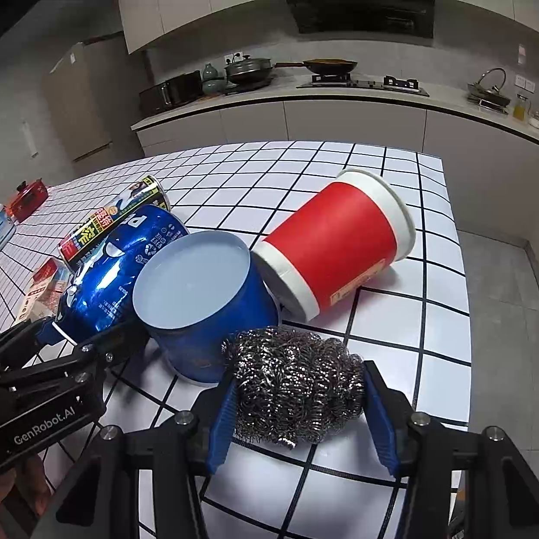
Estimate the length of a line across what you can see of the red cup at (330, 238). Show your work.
Real span ≈ 5.4 cm
Endpoints: (303, 206), (366, 280)
Span in the image = √((366 − 303)² + (280 − 206)²) = 97 px
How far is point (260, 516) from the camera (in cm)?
9.5
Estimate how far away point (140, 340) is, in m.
0.131
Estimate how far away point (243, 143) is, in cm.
38.5
